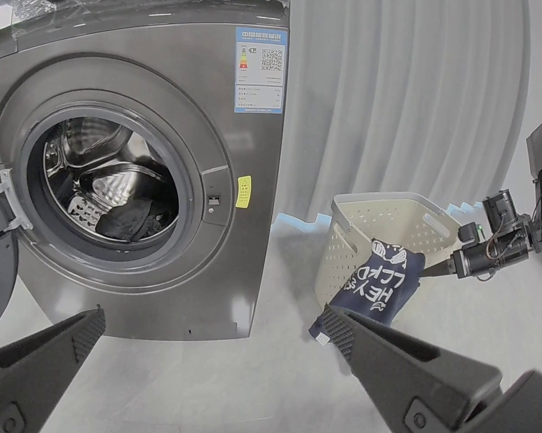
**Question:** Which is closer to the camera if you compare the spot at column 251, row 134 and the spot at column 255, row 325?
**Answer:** the spot at column 251, row 134

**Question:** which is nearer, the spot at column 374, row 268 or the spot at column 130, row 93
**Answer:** the spot at column 130, row 93

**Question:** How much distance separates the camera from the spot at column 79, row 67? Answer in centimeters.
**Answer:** 19.5 cm

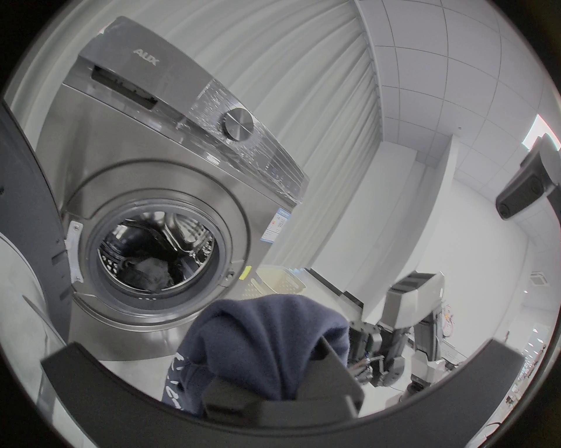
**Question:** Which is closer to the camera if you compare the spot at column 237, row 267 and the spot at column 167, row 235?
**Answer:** the spot at column 237, row 267

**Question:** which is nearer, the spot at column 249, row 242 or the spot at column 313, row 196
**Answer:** the spot at column 249, row 242

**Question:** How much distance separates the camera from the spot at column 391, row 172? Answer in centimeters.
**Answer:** 221.2 cm

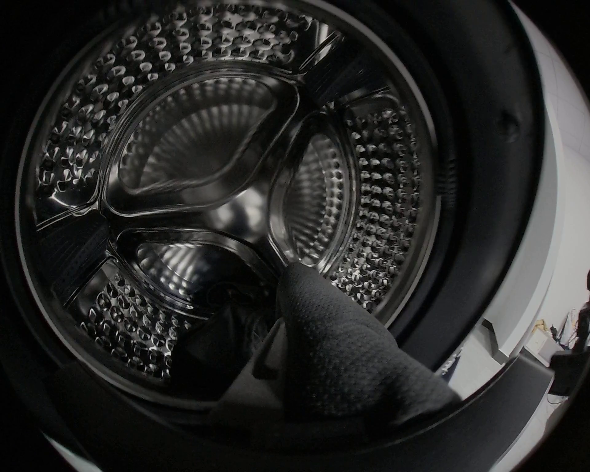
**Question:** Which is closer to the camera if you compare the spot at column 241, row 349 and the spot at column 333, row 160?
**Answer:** the spot at column 241, row 349

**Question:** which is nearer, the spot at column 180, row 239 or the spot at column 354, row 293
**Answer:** the spot at column 180, row 239

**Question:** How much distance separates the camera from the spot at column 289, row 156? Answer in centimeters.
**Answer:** 25.7 cm

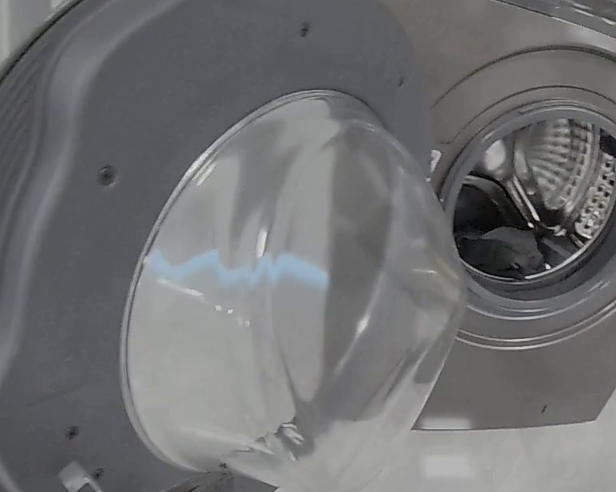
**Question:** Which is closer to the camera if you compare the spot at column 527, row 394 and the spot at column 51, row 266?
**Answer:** the spot at column 51, row 266

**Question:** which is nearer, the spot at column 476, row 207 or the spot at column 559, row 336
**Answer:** the spot at column 559, row 336

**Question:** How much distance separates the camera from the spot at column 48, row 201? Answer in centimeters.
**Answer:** 15.0 cm

